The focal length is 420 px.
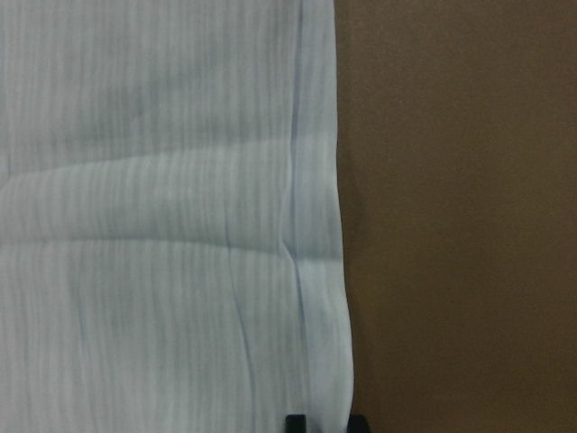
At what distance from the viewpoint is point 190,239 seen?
0.155 meters

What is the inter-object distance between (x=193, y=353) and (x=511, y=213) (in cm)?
12.8

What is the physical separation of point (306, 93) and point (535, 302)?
11.4cm

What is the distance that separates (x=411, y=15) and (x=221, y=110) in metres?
0.080

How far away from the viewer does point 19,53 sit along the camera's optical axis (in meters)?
0.161

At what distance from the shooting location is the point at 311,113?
155mm

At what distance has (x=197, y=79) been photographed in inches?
6.22

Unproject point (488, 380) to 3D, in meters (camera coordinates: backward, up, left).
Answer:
(-0.151, -0.060, -0.072)

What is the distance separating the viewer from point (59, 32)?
16.1cm

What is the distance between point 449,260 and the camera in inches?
6.02

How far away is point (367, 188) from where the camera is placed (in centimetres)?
15.5

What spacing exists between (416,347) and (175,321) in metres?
0.089

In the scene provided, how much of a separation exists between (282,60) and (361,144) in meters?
0.043

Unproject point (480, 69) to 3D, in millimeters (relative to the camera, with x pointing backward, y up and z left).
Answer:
(-155, 54, -71)

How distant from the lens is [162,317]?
0.155 m

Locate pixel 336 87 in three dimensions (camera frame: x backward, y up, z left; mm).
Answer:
(-157, 48, -18)

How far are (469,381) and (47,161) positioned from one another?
17.7cm

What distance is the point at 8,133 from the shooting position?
0.160m
